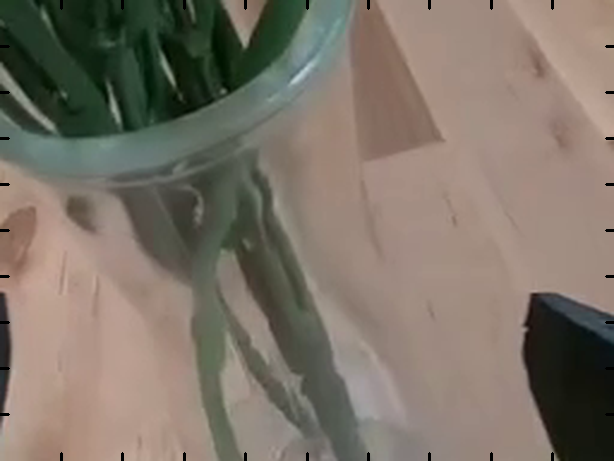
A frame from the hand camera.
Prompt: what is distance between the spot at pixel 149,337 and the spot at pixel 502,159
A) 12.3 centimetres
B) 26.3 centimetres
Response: A)

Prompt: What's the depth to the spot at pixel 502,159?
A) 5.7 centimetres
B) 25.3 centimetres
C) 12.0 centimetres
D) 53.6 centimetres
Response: B)

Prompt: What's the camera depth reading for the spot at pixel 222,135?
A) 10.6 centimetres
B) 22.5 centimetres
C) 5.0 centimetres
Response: A)

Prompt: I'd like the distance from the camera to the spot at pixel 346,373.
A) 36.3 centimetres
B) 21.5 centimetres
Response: B)

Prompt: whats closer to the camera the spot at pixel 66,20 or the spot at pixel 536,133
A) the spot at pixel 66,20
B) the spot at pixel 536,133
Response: A)

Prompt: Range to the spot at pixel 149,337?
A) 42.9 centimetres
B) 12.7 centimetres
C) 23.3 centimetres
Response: C)

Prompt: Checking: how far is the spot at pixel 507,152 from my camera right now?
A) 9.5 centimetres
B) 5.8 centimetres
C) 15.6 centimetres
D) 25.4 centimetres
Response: D)

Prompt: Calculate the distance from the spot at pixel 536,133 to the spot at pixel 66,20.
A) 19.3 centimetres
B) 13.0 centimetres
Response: A)

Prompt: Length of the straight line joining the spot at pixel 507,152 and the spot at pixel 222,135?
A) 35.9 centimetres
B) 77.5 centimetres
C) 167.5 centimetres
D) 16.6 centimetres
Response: D)

